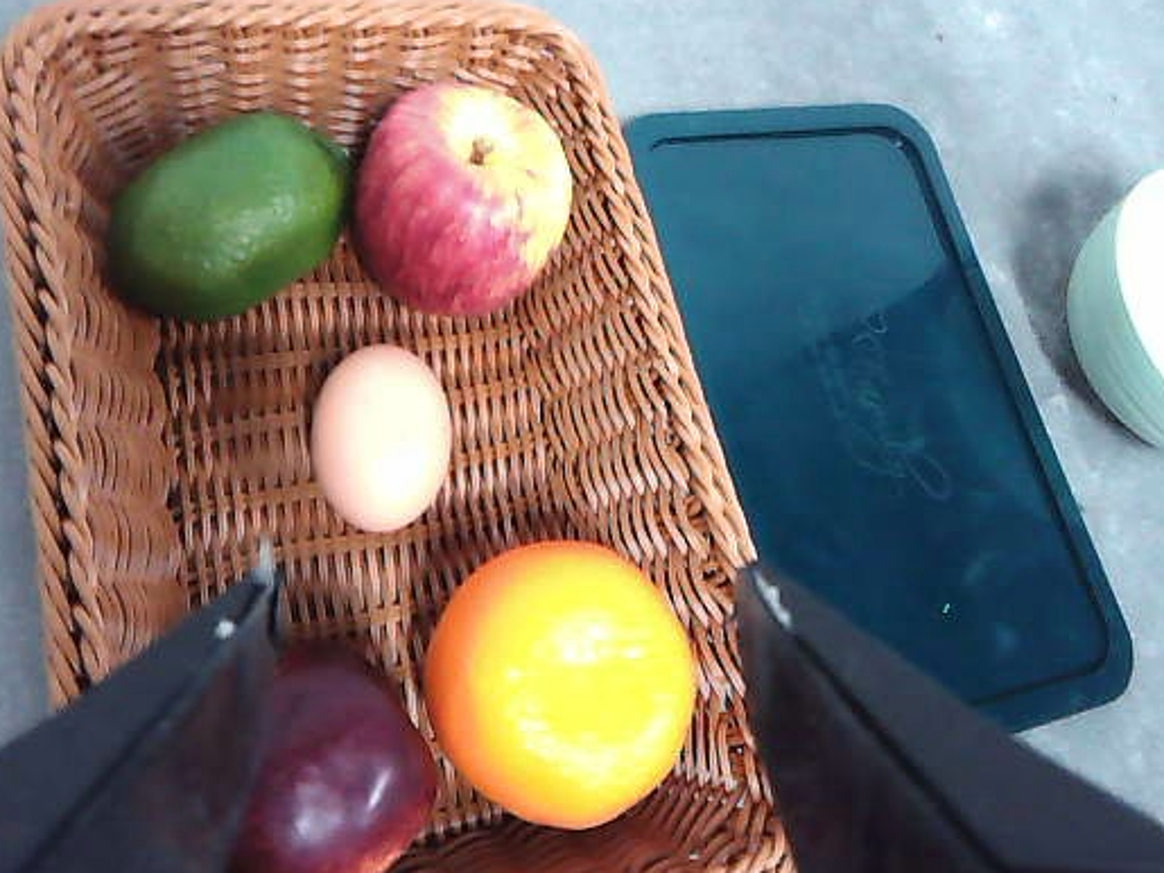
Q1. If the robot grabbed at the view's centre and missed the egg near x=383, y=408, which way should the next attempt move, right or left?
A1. left

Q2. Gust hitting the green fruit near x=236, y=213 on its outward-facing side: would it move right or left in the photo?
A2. right

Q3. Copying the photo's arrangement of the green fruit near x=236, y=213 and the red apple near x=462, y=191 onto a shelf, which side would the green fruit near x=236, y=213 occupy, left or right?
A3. left

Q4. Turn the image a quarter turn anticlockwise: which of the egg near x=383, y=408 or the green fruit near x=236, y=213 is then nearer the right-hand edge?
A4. the egg

